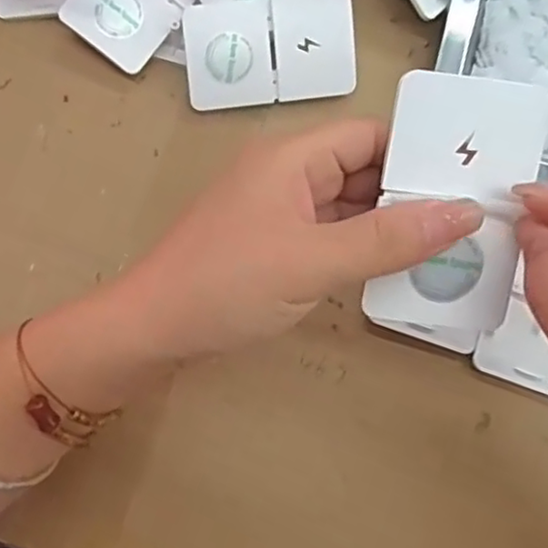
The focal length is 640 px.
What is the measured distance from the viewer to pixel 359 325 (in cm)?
32.3

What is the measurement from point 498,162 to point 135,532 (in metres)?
0.218

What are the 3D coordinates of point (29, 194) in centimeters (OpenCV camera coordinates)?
(-12.6, -4.1, 31.3)

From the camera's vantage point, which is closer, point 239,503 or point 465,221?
point 465,221

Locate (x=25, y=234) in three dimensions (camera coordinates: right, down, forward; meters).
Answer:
(-0.126, -0.020, 0.309)

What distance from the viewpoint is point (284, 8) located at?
31.9 centimetres

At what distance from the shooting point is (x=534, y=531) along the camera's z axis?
0.317 metres

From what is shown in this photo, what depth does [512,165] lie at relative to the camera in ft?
0.743

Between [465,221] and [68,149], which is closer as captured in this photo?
[465,221]

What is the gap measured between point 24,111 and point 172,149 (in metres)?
0.082

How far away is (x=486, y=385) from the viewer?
0.325 meters

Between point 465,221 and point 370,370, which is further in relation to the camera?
point 370,370

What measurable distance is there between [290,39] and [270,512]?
0.749 feet

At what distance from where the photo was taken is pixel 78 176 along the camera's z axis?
0.317 metres

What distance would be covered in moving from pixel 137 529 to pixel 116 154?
0.180 metres

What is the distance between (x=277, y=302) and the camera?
0.663 ft

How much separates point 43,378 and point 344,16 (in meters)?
0.230

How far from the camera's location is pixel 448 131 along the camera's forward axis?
0.221 metres

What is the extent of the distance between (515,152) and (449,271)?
0.046 m

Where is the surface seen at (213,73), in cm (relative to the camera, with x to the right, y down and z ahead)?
(-3.1, -10.3, 31.7)

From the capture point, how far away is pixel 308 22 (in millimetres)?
321
